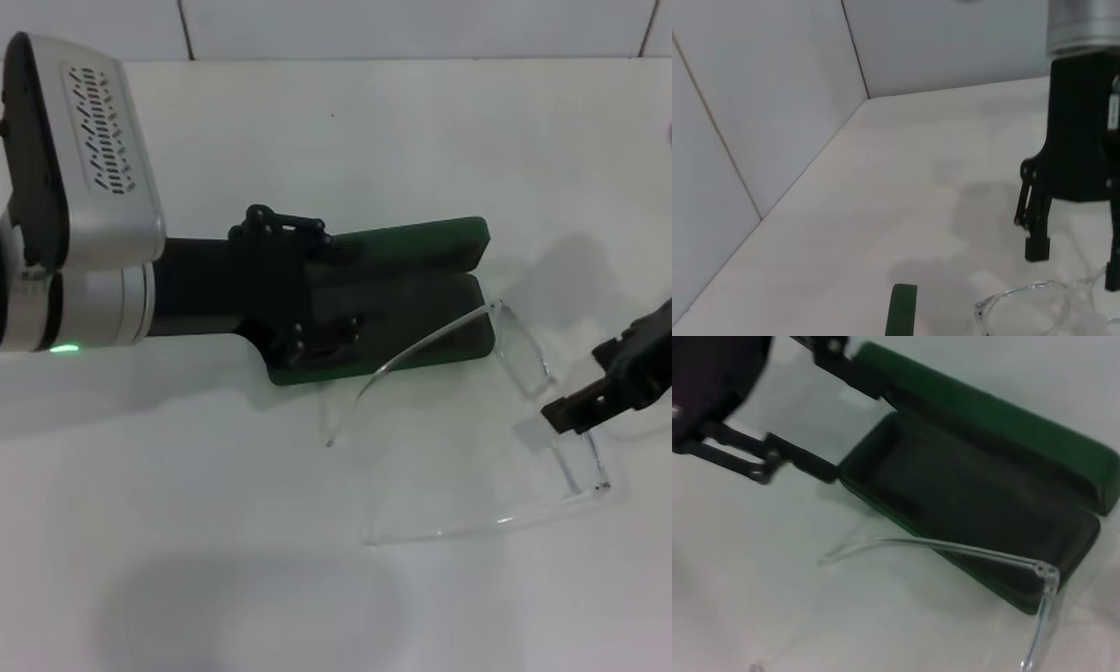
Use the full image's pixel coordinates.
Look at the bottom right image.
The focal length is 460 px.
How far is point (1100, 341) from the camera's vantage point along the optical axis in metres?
0.357

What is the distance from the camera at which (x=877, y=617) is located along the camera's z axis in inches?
11.45

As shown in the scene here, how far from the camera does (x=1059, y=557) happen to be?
269mm

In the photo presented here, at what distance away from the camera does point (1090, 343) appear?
359mm

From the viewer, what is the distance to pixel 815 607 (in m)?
0.305

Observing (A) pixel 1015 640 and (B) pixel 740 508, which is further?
(B) pixel 740 508

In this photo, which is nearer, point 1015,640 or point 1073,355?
point 1015,640

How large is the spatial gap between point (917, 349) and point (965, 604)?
0.228 metres

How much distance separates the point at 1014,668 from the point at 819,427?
23.4cm

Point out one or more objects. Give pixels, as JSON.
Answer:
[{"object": "clear glasses", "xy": [1024, 580]}]

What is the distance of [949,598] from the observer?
0.286m

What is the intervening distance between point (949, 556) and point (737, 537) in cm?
16.1

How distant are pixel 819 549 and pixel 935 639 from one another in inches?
4.08

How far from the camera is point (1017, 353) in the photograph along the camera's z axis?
371mm

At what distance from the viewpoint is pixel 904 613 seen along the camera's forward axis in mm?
288

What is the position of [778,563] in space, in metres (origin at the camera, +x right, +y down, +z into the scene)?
(-0.082, 0.042, 0.328)

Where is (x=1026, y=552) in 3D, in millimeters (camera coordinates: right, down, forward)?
(78, 29, 276)

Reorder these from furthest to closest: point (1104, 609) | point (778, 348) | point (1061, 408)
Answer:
point (778, 348), point (1061, 408), point (1104, 609)
